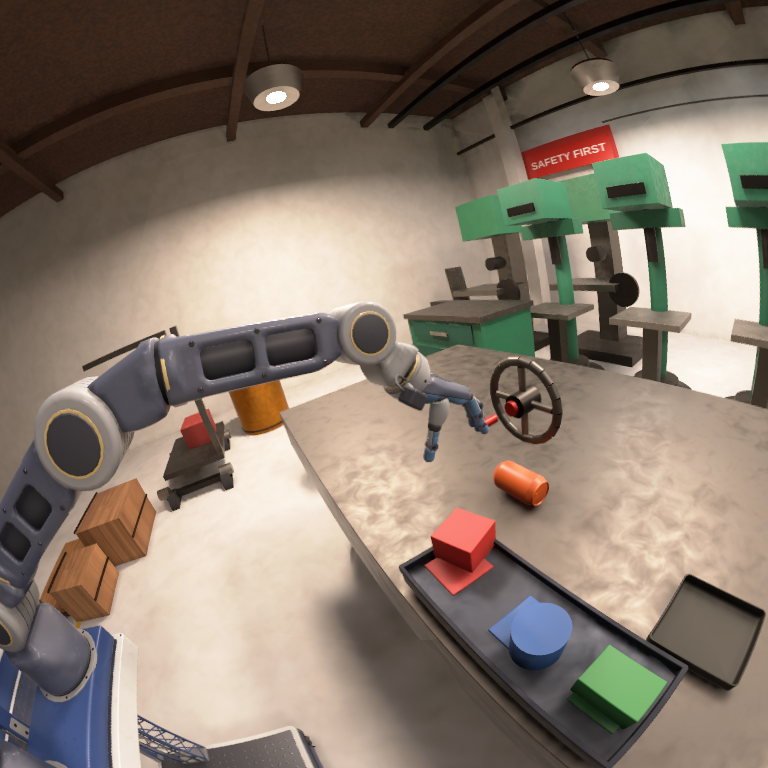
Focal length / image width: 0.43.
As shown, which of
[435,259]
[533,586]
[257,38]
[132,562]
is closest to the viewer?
[533,586]

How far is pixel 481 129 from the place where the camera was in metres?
4.955

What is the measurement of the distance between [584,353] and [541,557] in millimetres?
3670

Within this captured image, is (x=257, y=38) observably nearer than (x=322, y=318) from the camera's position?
No

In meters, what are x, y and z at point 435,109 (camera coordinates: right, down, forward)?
(1.025, -5.461, 4.852)

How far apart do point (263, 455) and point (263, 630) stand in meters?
1.999

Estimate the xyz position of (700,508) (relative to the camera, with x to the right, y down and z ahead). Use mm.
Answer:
(630, 248, 399)

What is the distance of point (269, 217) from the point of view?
4.418 metres

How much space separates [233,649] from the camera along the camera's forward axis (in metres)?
1.087

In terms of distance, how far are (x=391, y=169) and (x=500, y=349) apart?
4.509 metres

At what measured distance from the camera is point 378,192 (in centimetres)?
511.1

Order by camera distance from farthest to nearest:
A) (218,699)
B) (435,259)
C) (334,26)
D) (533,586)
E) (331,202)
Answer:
(435,259) > (331,202) > (334,26) > (218,699) > (533,586)

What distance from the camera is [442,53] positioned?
2.602m

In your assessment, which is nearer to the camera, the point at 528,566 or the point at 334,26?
the point at 528,566

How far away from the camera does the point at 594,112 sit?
9.795 feet

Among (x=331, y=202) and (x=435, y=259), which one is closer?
(x=331, y=202)

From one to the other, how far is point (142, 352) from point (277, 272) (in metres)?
4.966

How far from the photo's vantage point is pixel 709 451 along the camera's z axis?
20.08 inches

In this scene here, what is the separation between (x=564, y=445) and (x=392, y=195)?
5731 millimetres

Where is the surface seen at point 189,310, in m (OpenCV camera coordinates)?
(-2.879, -1.088, 4.177)

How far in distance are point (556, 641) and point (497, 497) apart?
1.331ft

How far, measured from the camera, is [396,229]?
5415 millimetres

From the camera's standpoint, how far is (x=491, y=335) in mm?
2512
